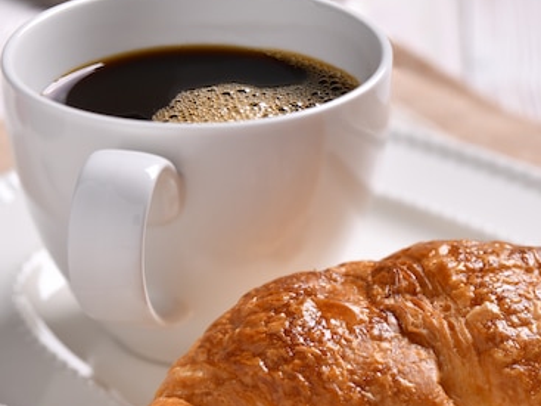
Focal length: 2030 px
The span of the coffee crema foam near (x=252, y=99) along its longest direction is 4.6 centimeters.
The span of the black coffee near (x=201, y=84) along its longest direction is 7.0 centimeters.
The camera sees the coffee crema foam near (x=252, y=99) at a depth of 46.0 centimeters.
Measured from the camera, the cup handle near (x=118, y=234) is 41.8 centimeters away.
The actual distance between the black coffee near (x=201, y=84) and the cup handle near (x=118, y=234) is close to 5.8 centimeters.
